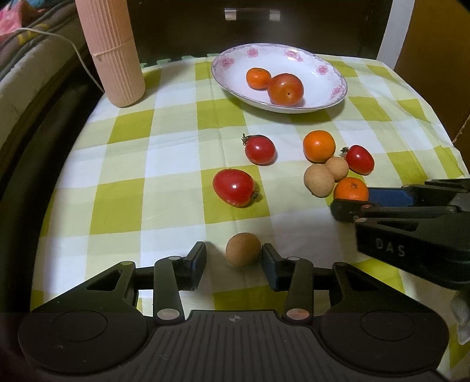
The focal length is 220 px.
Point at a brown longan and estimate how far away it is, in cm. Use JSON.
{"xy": [243, 250], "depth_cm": 15.3}
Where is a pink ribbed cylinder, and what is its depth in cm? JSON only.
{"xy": [113, 56], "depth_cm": 19.0}
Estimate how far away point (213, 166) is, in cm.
21.3
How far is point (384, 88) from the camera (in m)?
0.29
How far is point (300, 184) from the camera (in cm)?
20.4
